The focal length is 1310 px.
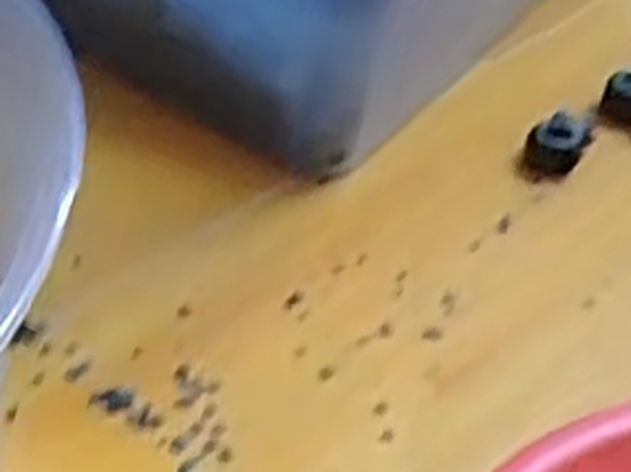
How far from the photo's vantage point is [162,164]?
0.421 m

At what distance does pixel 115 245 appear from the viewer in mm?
389

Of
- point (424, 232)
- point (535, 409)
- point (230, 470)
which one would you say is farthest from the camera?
point (424, 232)

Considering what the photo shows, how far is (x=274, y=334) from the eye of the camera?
36.7 centimetres

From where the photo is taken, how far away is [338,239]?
1.286ft

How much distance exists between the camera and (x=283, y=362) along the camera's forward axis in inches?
14.22

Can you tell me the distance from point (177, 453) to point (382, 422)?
2.16 inches

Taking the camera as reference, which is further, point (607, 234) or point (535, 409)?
point (607, 234)

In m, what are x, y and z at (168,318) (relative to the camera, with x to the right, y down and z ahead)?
(-0.041, 0.023, 0.367)

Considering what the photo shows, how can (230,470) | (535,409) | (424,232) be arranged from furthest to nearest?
1. (424,232)
2. (535,409)
3. (230,470)

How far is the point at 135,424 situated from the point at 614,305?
14.5 cm

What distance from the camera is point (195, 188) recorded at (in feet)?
1.350

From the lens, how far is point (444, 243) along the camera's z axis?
0.401 meters

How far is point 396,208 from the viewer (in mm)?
407

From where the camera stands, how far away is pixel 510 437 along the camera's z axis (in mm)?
359

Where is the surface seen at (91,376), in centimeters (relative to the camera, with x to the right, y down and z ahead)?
(-6.0, 3.7, 34.9)

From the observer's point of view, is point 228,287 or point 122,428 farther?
point 228,287

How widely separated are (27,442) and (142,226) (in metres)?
0.089

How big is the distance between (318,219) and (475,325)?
57 mm

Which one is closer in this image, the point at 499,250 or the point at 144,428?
the point at 144,428

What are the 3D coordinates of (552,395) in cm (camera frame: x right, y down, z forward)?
(6.5, 4.4, 36.9)

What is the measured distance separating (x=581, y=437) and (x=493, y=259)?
91 millimetres

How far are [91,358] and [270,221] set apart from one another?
7.7 cm
